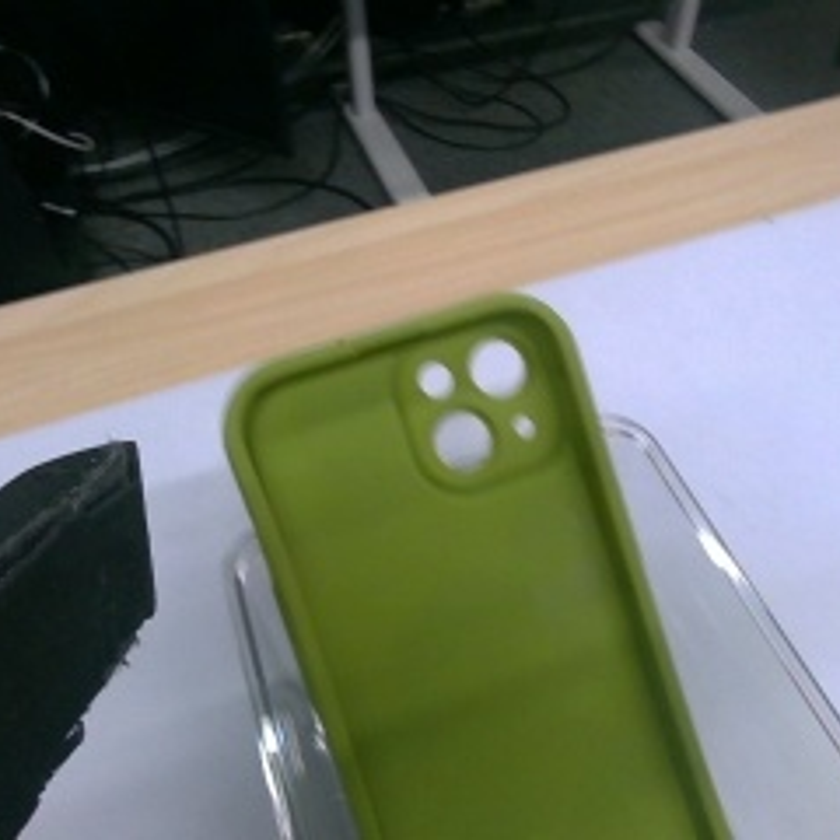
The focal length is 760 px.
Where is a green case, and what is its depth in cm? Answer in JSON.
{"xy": [418, 449], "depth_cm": 16.5}
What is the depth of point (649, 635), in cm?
16.5
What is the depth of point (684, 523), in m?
0.245
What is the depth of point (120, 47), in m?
1.257
